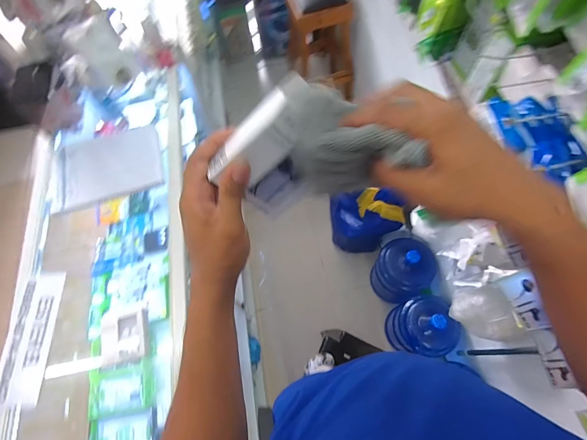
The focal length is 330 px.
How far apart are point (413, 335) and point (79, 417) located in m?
1.186

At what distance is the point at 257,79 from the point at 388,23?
4.163 ft

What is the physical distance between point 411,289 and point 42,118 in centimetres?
150.9

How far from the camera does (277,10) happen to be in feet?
7.312

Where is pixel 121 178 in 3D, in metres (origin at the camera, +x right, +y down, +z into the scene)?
(-0.490, -0.118, 0.925)

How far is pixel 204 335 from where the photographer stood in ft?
1.035

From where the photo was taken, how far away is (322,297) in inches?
72.27

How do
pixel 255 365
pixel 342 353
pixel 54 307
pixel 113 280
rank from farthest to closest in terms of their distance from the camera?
pixel 255 365, pixel 342 353, pixel 113 280, pixel 54 307

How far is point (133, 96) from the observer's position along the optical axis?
1.223m

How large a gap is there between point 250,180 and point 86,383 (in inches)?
39.98

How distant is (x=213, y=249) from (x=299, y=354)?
1.639 metres

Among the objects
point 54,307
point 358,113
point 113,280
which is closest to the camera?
point 358,113

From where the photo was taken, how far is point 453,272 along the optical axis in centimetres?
108.3

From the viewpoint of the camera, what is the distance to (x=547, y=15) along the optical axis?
0.515 meters

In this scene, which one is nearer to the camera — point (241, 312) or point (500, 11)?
point (500, 11)

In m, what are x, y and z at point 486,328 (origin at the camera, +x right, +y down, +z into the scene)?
(0.589, 0.330, 0.993)

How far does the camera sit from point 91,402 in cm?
89.7

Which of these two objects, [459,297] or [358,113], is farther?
[459,297]

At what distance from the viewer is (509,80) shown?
704mm

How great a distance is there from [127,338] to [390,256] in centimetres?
110.8

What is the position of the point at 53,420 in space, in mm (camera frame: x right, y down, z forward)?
(-652, 546, 884)

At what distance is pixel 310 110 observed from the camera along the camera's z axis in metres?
0.277

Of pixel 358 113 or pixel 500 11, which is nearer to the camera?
pixel 358 113
